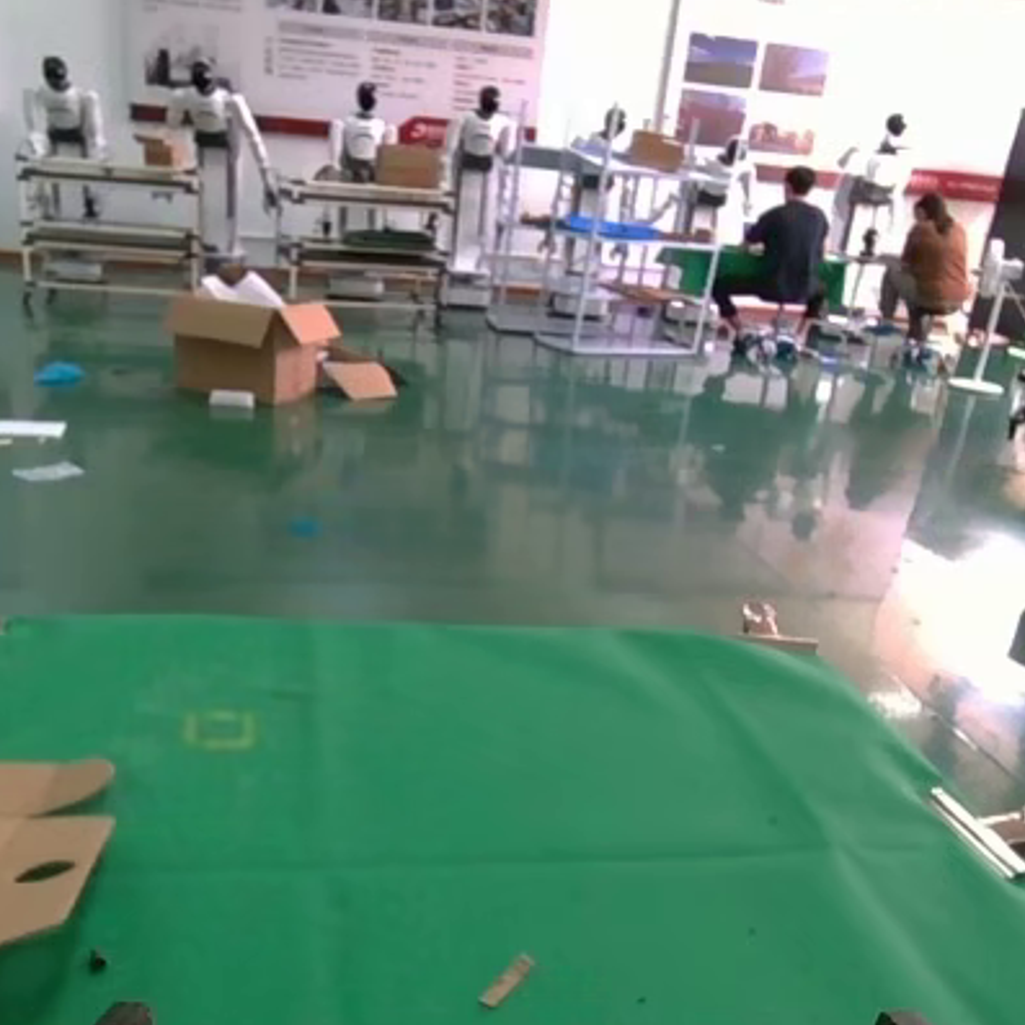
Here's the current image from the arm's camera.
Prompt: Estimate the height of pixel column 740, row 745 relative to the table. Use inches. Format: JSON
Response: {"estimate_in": 0.0}

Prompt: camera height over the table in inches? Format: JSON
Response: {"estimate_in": 12.4}

